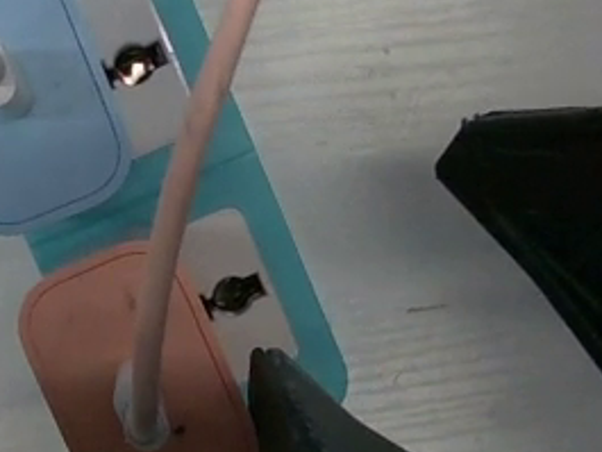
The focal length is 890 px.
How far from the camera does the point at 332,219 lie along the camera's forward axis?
20.7 cm

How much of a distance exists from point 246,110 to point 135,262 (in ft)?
0.27

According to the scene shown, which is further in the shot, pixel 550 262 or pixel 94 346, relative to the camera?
pixel 550 262

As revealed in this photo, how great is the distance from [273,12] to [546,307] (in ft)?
0.30

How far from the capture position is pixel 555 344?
21.7 centimetres

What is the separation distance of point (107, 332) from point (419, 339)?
0.331 feet

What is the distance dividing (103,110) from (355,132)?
80mm

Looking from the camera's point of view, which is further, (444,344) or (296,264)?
(444,344)

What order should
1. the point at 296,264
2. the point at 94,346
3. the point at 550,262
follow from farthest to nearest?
the point at 296,264 > the point at 550,262 > the point at 94,346

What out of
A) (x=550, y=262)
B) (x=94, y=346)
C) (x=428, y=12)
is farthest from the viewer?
(x=428, y=12)

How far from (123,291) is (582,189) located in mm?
72

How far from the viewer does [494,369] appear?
21.6 centimetres

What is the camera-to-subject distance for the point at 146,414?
12.6 cm

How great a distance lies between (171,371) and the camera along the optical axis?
130 mm

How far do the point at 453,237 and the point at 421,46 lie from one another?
1.74 inches

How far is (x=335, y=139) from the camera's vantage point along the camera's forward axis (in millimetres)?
205

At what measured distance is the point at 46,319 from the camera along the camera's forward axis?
0.13 metres

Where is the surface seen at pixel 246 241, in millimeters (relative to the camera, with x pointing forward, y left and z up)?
(167, 11, -3)

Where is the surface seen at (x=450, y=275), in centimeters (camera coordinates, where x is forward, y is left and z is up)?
(21.2, -3.4, -1.2)

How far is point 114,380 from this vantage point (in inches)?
5.07

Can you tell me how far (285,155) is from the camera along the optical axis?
0.20 m

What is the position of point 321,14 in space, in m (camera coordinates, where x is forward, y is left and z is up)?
(0.203, -0.004, 0.048)

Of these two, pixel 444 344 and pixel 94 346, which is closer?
pixel 94 346
